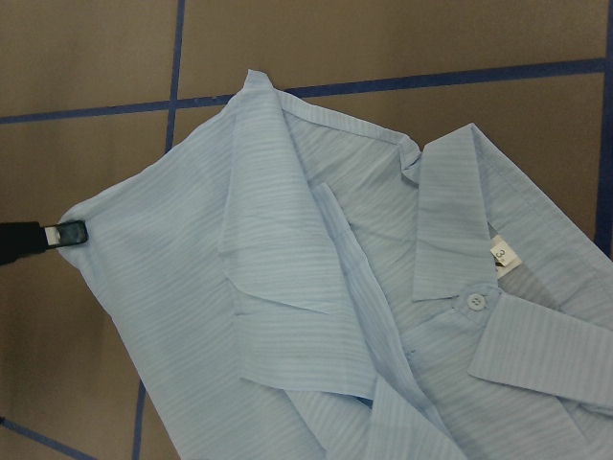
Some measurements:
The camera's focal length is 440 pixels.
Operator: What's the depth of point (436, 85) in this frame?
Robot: Estimated at 13.7 inches.
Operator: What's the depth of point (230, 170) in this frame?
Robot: Estimated at 16.3 inches.
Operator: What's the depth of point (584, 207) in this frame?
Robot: Estimated at 11.7 inches.
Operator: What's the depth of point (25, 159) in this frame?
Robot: Estimated at 22.6 inches.
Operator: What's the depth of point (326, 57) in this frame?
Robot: Estimated at 15.4 inches.
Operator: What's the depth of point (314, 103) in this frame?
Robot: Estimated at 15.4 inches.
